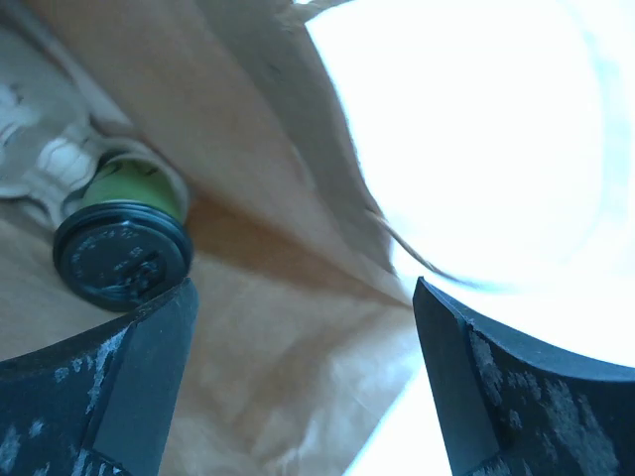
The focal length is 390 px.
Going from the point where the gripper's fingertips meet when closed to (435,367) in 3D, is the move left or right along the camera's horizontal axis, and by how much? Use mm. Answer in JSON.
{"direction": "right", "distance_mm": 42}

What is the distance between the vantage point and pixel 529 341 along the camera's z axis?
88 millimetres

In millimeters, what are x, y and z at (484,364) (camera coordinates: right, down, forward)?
(36, 27, 85)

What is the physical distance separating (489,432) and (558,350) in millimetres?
23

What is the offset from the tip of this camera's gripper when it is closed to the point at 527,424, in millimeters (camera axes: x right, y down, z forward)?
(42, 13, -81)

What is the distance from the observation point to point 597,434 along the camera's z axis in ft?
0.181

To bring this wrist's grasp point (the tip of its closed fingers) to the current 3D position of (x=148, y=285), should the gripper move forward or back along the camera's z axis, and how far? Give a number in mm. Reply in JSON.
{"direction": "forward", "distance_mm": 140}

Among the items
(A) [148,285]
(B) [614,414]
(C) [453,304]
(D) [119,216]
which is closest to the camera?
(B) [614,414]

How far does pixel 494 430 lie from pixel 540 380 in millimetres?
24

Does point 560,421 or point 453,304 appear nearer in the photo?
point 560,421

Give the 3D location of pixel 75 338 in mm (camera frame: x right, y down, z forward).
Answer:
(-58, 23, 92)

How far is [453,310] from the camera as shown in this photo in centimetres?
10.8

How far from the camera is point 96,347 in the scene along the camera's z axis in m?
0.085

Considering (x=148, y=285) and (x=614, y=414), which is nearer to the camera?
(x=614, y=414)

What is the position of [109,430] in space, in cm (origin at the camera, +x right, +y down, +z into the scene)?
(-4.7, 4.3, 8.6)

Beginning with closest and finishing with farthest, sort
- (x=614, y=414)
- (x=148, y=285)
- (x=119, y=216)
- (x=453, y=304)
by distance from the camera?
(x=614, y=414) < (x=453, y=304) < (x=119, y=216) < (x=148, y=285)

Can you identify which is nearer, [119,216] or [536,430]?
[536,430]

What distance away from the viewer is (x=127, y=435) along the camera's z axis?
9.4 cm

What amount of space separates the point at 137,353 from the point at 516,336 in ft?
0.306

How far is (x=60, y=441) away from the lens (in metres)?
0.070

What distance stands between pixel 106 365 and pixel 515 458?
8.7cm

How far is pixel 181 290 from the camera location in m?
0.134

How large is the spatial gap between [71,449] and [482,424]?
0.279 feet

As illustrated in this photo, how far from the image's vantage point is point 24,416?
62 mm

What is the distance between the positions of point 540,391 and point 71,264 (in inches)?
11.28

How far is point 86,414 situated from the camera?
0.078 metres

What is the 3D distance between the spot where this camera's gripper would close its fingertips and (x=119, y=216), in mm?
167
